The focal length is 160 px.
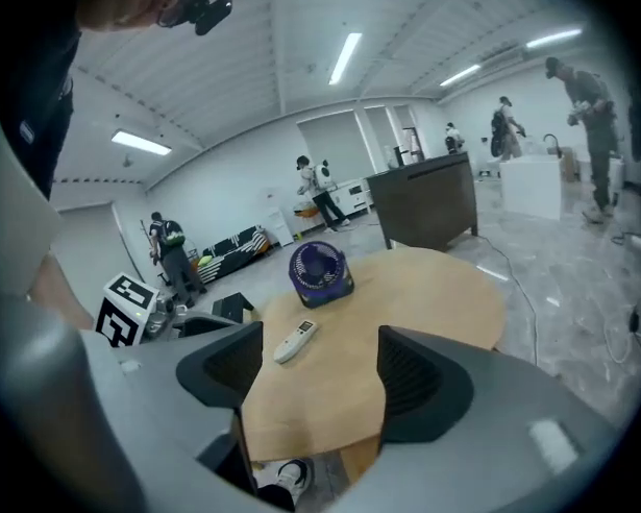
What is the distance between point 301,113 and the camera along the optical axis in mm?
2776

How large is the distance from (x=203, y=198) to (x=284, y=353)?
3.96 meters

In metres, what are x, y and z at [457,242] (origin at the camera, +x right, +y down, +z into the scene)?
(1.245, -0.117, 1.166)

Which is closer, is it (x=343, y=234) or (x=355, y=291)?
(x=355, y=291)

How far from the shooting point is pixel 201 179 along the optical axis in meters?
2.80

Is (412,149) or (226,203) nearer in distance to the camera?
(226,203)

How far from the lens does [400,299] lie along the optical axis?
362 millimetres

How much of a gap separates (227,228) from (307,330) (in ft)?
12.06

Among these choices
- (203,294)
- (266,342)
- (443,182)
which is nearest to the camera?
(266,342)

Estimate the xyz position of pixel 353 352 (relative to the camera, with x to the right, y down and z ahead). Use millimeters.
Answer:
(66, 193, 286)

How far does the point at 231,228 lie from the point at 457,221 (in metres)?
3.88

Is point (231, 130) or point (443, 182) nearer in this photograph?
point (443, 182)

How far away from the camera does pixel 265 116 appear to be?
2.50m

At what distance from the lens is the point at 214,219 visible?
123.89 inches

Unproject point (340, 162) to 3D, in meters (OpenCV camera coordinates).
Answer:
(0.464, -2.212, 3.328)

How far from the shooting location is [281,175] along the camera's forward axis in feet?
10.29

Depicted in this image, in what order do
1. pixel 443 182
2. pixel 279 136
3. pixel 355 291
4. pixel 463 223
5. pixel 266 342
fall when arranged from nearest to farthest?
pixel 266 342 → pixel 355 291 → pixel 443 182 → pixel 463 223 → pixel 279 136

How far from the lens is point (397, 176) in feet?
2.76

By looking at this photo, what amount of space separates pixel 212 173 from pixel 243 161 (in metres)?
0.77

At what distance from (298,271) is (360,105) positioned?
467.5 centimetres

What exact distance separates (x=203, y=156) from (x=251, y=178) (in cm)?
127.6

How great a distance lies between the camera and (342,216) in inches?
117.25

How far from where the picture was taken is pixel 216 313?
46.7 cm
